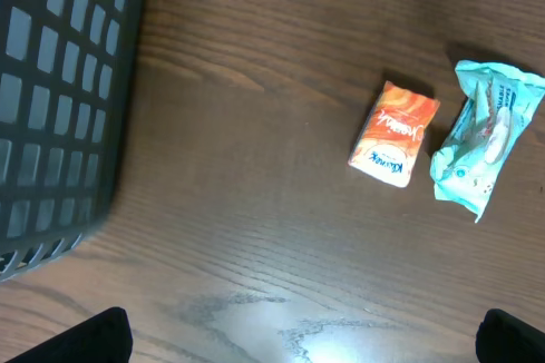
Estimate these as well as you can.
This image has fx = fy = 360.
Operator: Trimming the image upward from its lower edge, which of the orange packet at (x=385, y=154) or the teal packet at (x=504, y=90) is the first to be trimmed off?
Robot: the orange packet
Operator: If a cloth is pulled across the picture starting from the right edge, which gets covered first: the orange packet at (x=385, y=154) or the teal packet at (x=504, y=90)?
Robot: the teal packet
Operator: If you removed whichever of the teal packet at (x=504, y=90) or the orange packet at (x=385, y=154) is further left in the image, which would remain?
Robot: the teal packet
